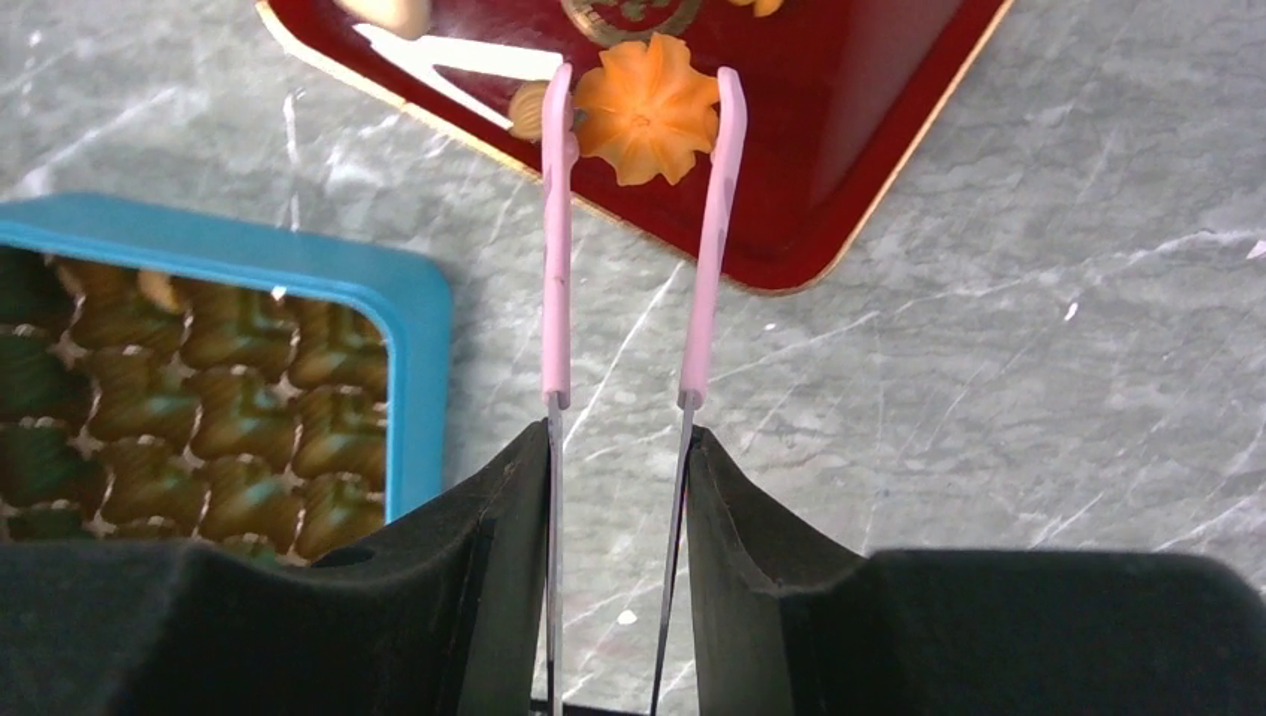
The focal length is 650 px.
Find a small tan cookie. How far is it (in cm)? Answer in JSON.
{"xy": [526, 108], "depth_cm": 23.9}
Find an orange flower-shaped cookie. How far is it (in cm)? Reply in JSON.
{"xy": [647, 108], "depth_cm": 18.4}
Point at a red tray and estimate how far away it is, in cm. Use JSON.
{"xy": [866, 121], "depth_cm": 25.1}
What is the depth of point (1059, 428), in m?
0.300
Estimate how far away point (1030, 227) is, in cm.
26.5
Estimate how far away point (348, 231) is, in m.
0.279
